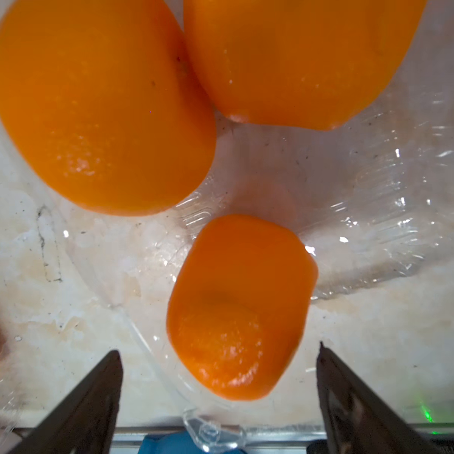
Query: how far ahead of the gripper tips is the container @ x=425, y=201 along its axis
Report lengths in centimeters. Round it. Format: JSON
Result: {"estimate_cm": 6}
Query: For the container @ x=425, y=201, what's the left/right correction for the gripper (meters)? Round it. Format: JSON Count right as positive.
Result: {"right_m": 0.11}
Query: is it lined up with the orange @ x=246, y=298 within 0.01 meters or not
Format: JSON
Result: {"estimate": false}
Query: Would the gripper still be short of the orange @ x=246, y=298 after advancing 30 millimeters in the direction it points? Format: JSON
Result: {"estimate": false}
